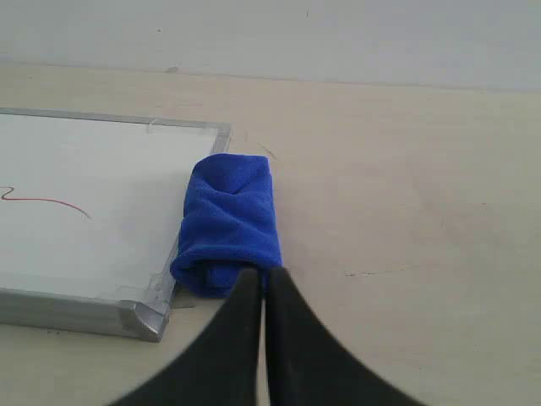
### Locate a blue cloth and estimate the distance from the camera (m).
(229, 222), 0.33m

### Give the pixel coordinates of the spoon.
no spoon in this image

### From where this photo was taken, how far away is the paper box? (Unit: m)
not in frame

